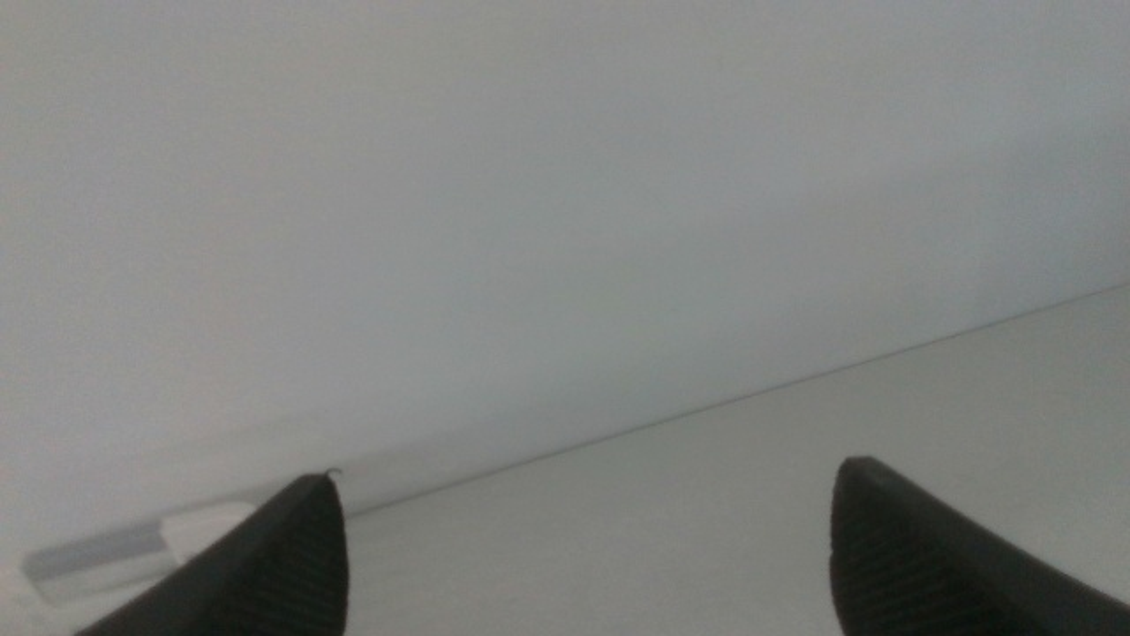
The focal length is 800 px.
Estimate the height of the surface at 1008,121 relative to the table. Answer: Approximately 199 millimetres.
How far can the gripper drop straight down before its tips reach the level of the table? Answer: Approximately 377 millimetres.
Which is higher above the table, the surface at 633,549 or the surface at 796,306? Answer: The surface at 796,306.
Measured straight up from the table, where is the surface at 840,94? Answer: Approximately 254 millimetres.
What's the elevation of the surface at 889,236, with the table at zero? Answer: Approximately 124 millimetres.
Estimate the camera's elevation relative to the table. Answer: Approximately 471 millimetres.
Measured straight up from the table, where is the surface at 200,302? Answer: Approximately 223 millimetres.
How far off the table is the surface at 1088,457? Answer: Approximately 0 millimetres.
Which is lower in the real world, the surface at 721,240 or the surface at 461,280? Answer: The surface at 721,240.
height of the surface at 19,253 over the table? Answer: Approximately 281 millimetres.
